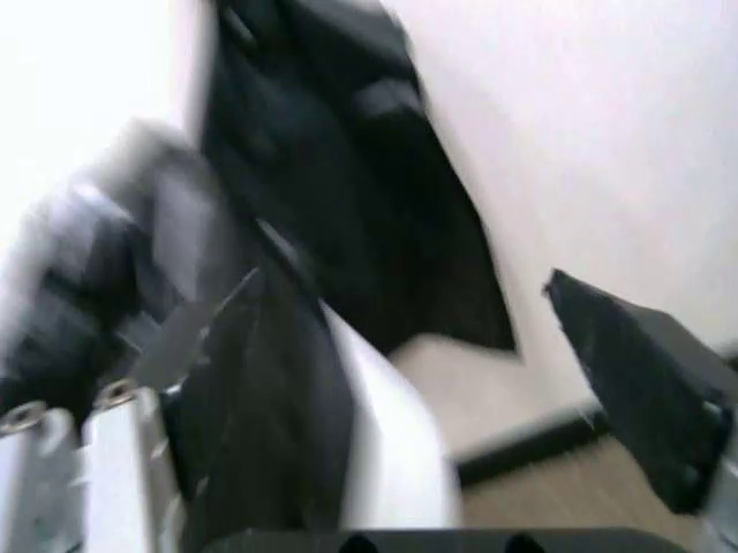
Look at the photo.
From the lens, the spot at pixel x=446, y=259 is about 35.5 cm away.
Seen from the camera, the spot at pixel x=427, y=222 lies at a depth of 35.0 cm.
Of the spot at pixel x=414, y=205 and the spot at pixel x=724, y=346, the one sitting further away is the spot at pixel x=724, y=346.
